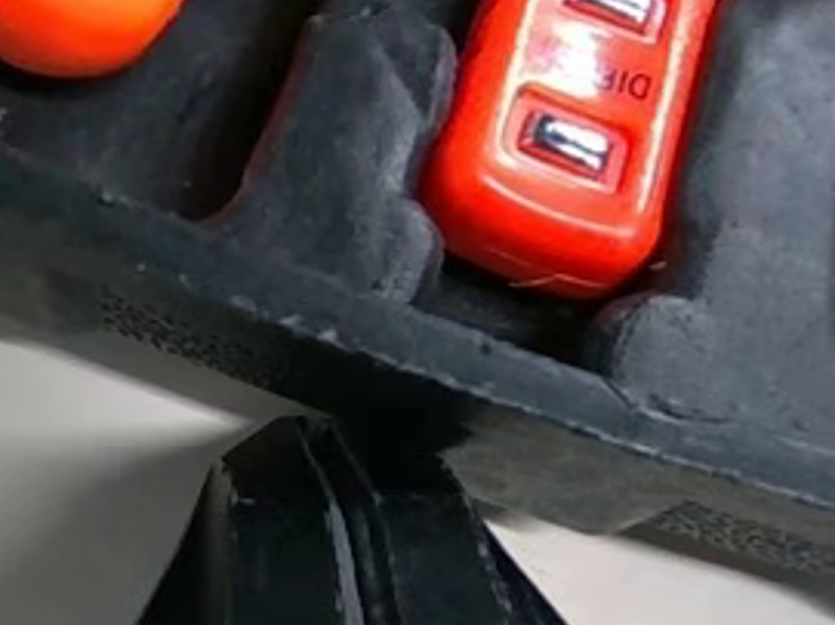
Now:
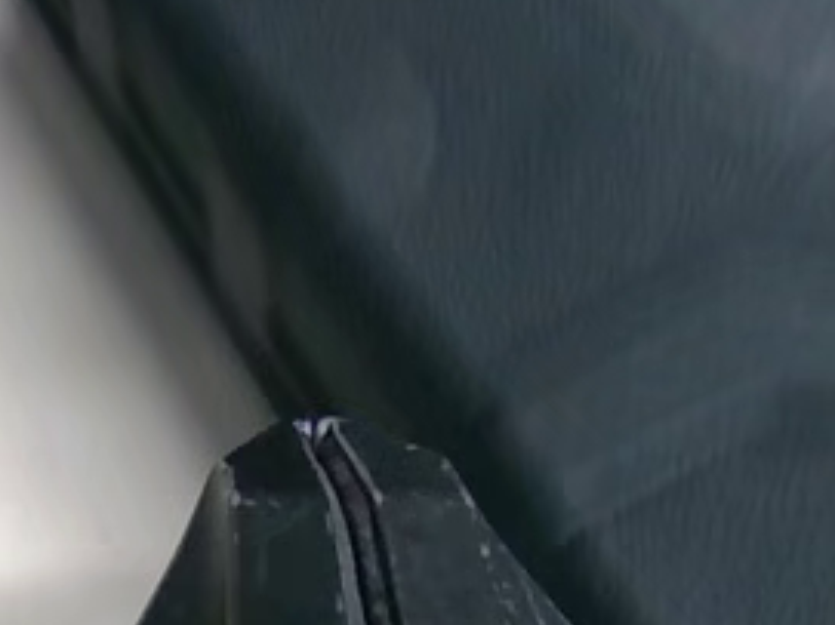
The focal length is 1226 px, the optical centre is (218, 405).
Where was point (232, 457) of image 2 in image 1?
on the gripper
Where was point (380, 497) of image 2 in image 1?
on the gripper
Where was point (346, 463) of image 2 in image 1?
on the gripper
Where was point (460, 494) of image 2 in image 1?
on the gripper
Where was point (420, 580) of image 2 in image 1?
on the gripper
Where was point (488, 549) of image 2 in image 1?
on the gripper
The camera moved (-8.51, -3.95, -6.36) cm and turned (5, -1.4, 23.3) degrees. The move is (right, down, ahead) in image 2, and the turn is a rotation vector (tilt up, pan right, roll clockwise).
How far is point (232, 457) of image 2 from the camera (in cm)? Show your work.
In image 1: it moves with the camera, so can't triangulate
Depth ≈ 8.3 cm
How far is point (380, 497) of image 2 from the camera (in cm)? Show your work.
In image 1: it moves with the camera, so can't triangulate
Depth ≈ 7.7 cm
